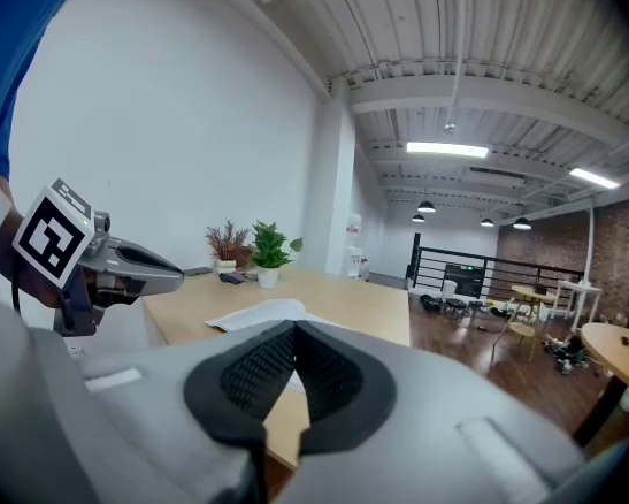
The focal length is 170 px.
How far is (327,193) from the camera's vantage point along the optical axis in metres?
1.734

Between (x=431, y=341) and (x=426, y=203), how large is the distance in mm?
4009

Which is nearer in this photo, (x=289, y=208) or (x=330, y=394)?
(x=330, y=394)

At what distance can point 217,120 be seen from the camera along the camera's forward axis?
28.91 inches

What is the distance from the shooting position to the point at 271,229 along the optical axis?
711 mm

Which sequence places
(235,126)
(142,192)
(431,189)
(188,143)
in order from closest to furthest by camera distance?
(142,192)
(188,143)
(235,126)
(431,189)

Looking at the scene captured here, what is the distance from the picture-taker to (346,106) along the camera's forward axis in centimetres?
167.3

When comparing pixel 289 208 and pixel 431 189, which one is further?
pixel 431 189

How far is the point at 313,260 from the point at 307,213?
0.504 m

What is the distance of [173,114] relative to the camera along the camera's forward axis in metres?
0.519

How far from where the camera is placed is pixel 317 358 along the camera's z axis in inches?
3.57

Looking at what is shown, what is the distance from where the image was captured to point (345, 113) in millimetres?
1671

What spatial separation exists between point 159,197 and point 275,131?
0.989 m

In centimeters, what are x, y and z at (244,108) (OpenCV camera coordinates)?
(-44.6, -93.2, 85.4)

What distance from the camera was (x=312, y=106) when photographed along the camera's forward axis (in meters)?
1.497

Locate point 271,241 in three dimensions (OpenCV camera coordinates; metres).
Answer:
(-0.176, -0.044, 0.699)

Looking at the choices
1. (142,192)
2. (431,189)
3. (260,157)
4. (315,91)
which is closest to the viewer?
(142,192)

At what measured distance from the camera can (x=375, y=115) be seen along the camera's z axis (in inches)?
90.75

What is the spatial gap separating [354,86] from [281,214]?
2027 mm

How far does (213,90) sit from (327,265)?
1.731m

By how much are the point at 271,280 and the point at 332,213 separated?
117.8 cm

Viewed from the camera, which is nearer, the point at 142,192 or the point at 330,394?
the point at 330,394

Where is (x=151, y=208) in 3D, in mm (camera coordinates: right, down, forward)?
(-736, -181, 574)
